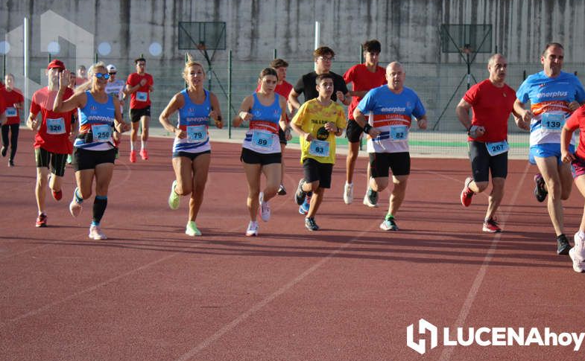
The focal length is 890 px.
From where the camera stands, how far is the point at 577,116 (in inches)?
329

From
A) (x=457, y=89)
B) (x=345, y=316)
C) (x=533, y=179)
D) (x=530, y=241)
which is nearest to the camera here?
(x=345, y=316)

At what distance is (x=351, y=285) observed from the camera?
7.69 m

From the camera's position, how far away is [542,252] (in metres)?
9.41

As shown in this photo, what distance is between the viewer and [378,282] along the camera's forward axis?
784 cm

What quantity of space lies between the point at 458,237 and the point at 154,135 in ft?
69.3

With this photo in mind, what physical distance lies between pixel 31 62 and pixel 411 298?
3166cm

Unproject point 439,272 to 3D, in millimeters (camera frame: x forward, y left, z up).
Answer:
(8360, -1387, -866)

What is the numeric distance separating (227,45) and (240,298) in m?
29.8

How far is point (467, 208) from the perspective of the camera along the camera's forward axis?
43.0ft

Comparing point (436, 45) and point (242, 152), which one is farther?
point (436, 45)

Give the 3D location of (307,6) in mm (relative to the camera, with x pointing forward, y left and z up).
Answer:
(35700, -601, 7026)

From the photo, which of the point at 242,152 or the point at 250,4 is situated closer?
the point at 242,152

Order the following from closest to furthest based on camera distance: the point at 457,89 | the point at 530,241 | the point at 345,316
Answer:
the point at 345,316, the point at 530,241, the point at 457,89

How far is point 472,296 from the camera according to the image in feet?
23.9

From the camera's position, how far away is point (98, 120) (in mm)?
10057

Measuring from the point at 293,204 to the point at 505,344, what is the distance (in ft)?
25.1

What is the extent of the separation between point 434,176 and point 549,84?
820 centimetres

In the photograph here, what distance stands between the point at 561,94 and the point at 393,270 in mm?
2928

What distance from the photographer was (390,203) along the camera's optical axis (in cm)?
1090

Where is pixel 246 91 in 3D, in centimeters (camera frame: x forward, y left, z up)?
(3533, 184, 357)

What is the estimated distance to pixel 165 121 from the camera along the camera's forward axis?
33.4ft

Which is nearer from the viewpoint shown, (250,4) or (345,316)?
(345,316)
